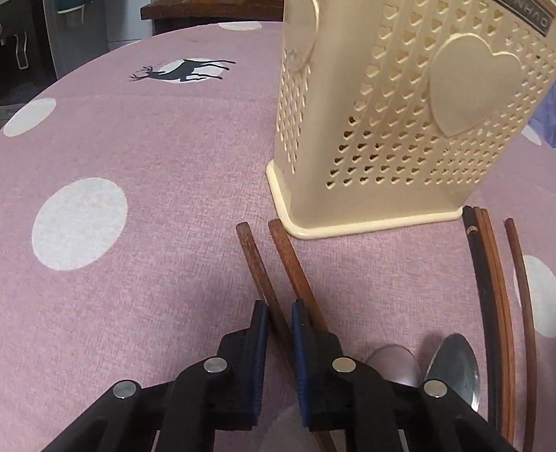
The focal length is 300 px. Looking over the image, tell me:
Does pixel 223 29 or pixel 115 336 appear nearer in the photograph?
pixel 115 336

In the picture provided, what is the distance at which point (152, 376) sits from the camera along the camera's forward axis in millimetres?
106

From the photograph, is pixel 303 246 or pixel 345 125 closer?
pixel 345 125

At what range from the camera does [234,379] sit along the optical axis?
0.247 ft

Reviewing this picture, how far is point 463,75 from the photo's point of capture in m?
0.084

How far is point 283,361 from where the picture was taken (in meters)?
0.117

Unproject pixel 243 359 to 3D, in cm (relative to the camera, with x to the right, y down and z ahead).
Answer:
(-1.1, 4.1, 8.4)

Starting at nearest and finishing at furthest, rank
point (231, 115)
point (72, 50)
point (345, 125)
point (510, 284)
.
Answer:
point (345, 125) → point (510, 284) → point (231, 115) → point (72, 50)

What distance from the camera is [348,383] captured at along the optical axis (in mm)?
71

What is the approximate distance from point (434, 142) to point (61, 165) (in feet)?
0.782

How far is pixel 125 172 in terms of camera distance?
174mm

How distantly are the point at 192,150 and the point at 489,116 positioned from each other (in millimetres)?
178

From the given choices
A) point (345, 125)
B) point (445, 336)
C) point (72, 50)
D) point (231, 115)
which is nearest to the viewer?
point (345, 125)

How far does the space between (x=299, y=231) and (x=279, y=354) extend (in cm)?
6.4

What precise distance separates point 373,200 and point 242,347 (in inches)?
3.85

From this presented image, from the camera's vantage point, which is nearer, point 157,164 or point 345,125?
point 345,125

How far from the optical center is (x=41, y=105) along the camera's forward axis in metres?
0.226

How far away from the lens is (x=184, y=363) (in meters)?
0.111

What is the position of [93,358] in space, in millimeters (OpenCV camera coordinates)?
(-83, 59, 105)

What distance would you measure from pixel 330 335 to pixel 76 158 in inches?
8.15

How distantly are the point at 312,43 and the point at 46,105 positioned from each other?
0.305 meters

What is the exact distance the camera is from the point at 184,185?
0.171m

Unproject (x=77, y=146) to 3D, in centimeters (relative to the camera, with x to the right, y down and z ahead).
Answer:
(-15.6, -6.3, 18.7)
